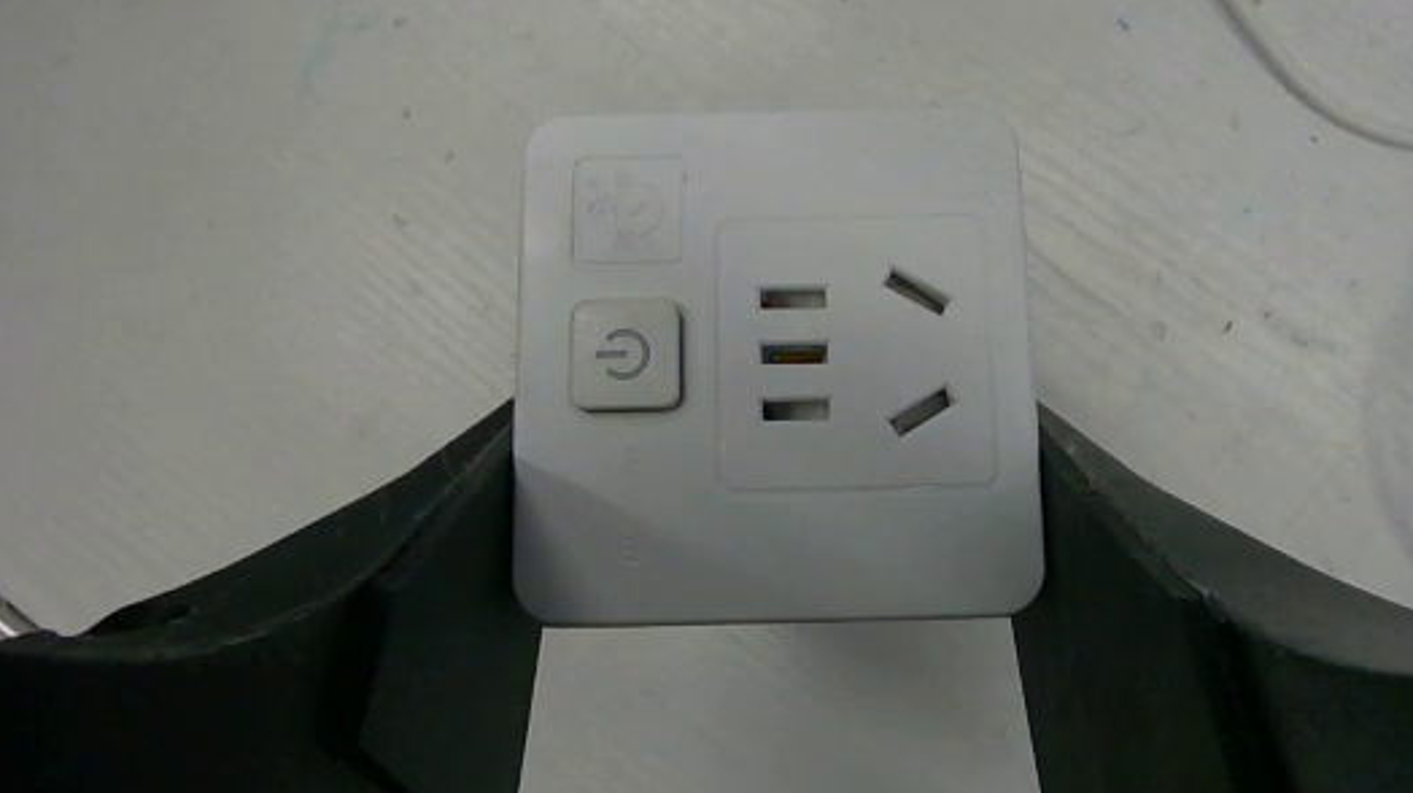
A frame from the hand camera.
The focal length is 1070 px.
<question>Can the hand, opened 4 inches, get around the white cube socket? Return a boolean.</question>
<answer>true</answer>
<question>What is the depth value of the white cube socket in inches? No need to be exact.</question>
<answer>5 inches</answer>
